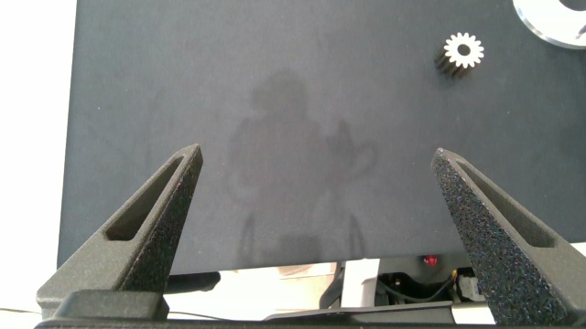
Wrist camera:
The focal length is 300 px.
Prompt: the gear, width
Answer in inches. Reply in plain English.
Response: roughly 1.5 inches

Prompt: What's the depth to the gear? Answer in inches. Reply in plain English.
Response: It's roughly 13.1 inches from the lens.

